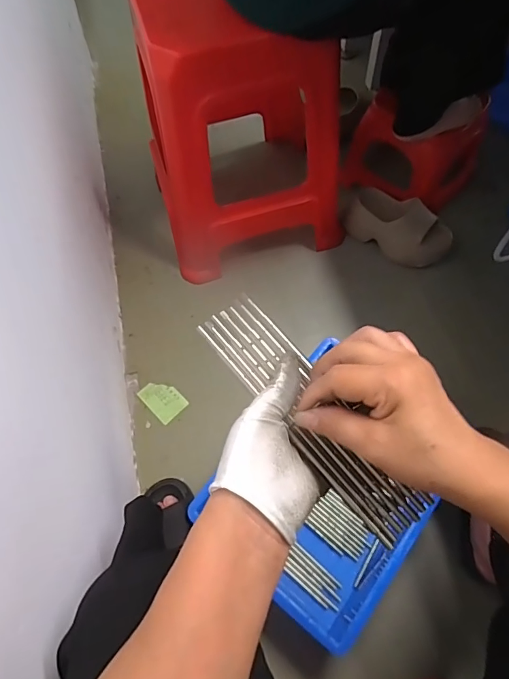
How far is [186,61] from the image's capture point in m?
0.622

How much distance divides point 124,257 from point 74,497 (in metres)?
0.628

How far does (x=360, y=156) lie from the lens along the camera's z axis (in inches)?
41.12

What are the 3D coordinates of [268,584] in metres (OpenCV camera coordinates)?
(0.009, 0.155, 0.270)

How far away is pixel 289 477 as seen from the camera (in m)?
0.289

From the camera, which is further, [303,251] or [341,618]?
[303,251]

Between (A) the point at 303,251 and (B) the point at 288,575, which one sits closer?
(B) the point at 288,575

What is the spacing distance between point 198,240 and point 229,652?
70.5 cm

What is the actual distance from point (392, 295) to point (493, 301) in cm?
21.6

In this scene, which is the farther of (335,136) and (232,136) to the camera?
(232,136)

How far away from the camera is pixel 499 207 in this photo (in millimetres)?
1166

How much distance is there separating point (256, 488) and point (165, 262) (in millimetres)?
803

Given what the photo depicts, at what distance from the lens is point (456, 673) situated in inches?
26.08

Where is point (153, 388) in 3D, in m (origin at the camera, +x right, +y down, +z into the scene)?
(-0.206, 0.099, 0.872)

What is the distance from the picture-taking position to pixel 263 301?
94.6 centimetres

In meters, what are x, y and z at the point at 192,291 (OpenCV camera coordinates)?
(-0.140, -0.109, 0.969)

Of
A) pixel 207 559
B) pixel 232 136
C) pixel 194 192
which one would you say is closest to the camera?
pixel 207 559

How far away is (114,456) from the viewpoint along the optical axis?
27.67 inches

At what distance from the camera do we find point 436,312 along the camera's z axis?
0.947 metres

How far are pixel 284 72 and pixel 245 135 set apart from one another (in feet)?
1.634

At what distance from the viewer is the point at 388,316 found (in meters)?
0.940

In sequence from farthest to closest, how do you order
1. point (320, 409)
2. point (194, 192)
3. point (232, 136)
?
1. point (232, 136)
2. point (194, 192)
3. point (320, 409)

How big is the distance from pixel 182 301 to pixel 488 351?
66.9 cm
